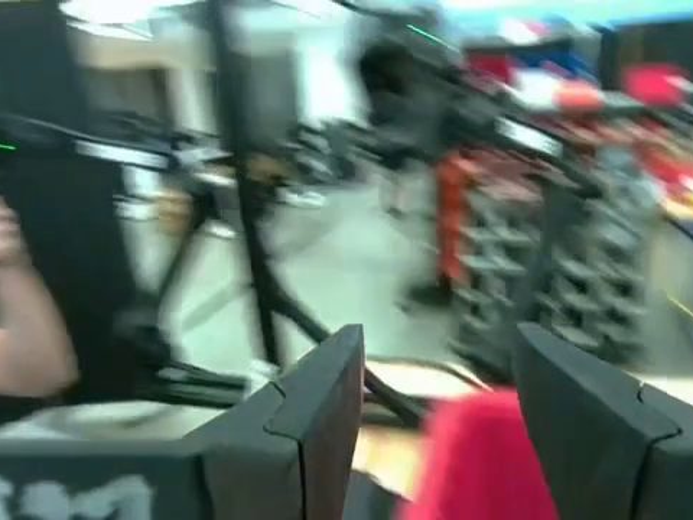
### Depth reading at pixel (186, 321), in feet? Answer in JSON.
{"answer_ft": 10.3}

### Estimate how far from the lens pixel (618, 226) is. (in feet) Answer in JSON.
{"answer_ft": 6.2}

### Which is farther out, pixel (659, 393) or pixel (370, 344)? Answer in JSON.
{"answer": "pixel (370, 344)"}

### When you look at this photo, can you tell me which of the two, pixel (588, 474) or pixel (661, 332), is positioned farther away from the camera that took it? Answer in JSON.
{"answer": "pixel (661, 332)"}

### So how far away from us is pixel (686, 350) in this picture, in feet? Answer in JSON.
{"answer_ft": 7.0}

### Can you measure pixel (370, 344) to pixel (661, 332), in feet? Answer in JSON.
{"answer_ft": 5.1}

